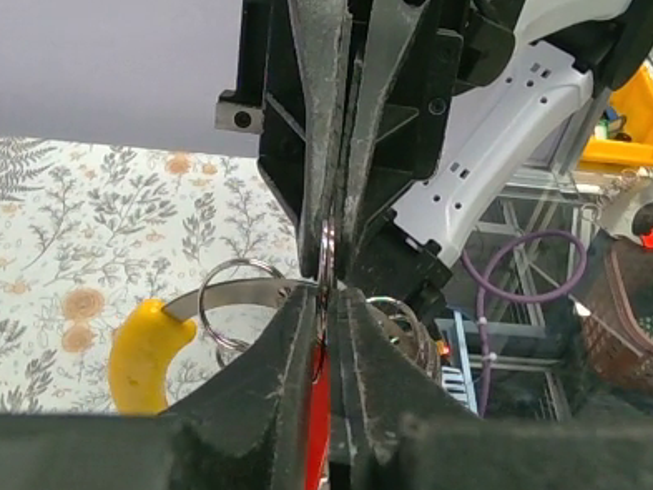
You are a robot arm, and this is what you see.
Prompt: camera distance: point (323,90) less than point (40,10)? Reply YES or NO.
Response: YES.

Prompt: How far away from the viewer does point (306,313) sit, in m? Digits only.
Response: 0.124

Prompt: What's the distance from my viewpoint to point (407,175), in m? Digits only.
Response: 0.215

